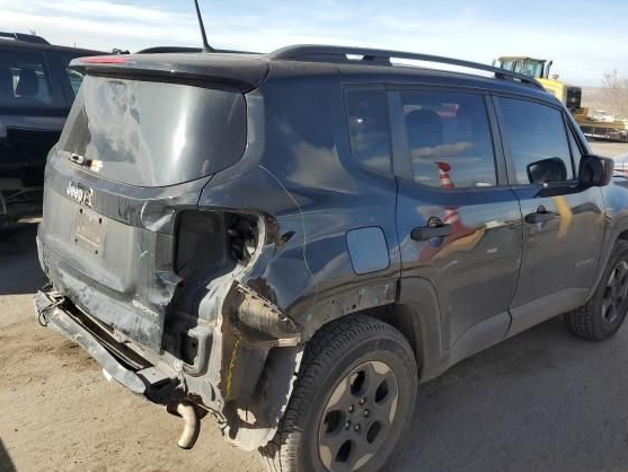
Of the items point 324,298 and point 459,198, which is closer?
point 324,298

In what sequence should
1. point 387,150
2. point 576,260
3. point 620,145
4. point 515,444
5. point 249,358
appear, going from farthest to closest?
point 620,145 → point 576,260 → point 515,444 → point 387,150 → point 249,358

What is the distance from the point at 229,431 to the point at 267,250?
30.6 inches

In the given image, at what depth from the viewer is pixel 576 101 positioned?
2646 centimetres

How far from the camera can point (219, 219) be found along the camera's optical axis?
2.17 meters

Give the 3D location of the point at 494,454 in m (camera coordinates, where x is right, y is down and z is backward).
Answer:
(0.96, 1.15, -2.96)

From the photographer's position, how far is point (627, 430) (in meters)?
3.20

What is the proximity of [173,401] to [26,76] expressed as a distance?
452cm

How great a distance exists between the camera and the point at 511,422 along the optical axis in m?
3.24

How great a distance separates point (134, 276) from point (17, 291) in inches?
123

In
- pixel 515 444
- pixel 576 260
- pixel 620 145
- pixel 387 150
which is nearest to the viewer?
pixel 387 150

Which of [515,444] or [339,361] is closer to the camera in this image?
[339,361]

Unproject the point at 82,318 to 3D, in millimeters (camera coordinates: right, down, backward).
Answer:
(-1140, 409, -2815)

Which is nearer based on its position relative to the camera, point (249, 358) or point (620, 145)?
point (249, 358)

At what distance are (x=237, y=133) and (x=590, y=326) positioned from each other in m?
3.34

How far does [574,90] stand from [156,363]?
2799 centimetres

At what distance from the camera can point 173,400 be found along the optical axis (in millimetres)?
2265

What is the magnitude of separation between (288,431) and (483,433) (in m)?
1.41

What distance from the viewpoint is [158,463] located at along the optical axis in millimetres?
2774

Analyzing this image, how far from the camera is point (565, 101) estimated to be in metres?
24.7

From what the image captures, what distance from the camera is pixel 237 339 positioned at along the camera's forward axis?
2055 mm

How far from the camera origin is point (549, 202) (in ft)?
10.9

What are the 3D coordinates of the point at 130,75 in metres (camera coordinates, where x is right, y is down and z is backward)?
(-0.81, -0.71, -2.50)
